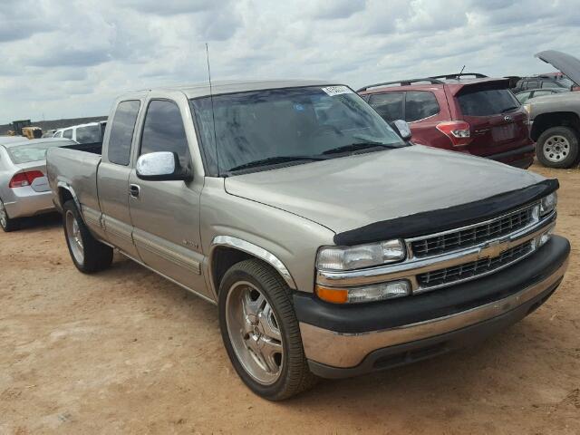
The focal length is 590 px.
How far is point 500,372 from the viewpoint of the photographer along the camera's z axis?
3496 millimetres

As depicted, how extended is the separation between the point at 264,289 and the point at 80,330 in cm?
239

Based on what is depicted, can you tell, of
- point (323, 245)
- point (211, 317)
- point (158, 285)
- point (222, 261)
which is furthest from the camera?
point (158, 285)

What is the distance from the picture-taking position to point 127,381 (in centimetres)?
383

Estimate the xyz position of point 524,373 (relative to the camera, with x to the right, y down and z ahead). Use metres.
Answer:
(1.37, 0.92, 3.46)

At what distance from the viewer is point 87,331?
478 centimetres

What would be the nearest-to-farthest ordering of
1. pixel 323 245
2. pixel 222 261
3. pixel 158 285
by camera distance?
pixel 323 245 < pixel 222 261 < pixel 158 285

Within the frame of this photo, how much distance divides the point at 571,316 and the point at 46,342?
3940mm

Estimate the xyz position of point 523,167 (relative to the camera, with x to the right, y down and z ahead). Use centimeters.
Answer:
(329, -71, 832)

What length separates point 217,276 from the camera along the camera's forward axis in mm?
3742

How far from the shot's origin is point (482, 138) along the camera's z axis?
7.92 metres

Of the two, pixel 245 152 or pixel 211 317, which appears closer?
pixel 245 152

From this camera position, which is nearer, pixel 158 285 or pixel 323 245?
pixel 323 245

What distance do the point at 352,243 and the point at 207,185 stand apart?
1.31 m

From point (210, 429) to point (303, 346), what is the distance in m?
0.75

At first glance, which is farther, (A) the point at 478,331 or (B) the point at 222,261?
(B) the point at 222,261

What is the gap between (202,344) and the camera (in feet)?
14.1

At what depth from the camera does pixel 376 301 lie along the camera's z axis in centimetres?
278

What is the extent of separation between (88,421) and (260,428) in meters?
1.03

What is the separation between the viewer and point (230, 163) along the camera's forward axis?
3721mm

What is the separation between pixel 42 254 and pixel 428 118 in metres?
5.56

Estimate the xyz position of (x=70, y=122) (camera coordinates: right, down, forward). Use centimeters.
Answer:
(-2031, -875, 5447)

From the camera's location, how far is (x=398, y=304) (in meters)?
2.76
